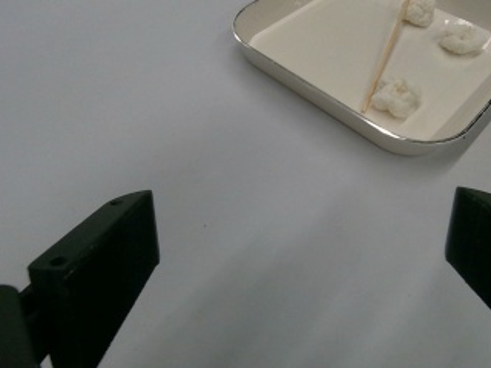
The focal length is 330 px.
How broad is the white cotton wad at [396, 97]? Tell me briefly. Edge to edge, the white cotton wad at [396, 97] spans 2.3 centimeters.
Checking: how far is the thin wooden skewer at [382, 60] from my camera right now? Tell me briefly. From the lens, the thin wooden skewer at [382, 60] is about 20.7 centimeters away.
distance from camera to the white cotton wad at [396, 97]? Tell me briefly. The depth of the white cotton wad at [396, 97] is 17.8 centimeters.
